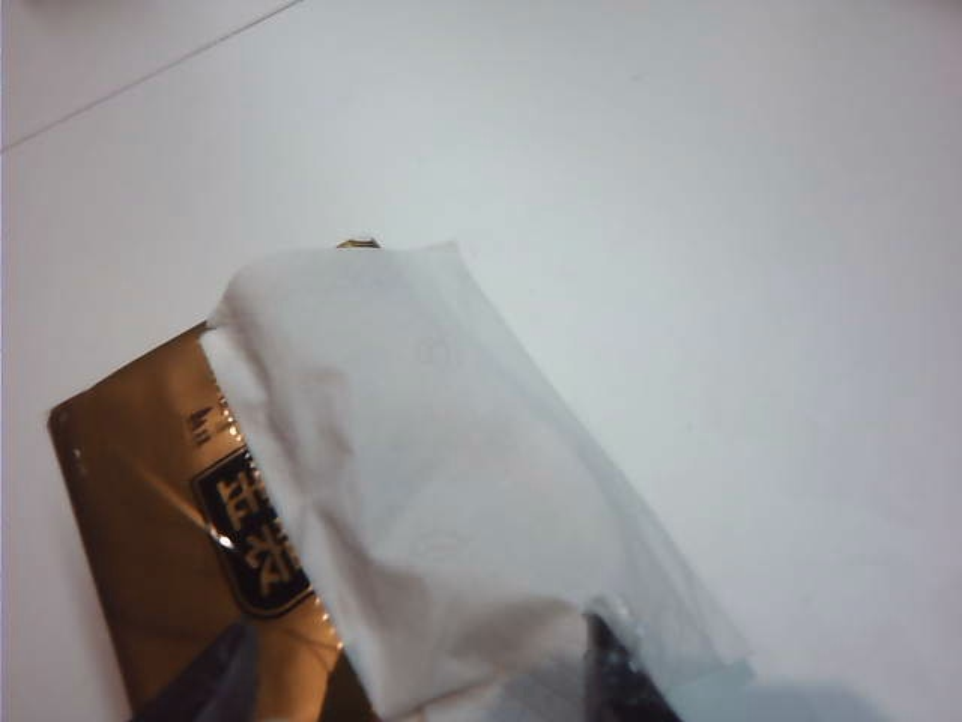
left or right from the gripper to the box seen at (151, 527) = left
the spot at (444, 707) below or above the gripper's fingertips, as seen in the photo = below
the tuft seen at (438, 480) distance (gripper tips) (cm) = 4.2
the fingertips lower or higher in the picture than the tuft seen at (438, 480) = lower
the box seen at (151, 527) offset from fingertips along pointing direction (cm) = 4.4
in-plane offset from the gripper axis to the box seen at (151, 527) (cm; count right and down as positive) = [-6.5, 2.7]
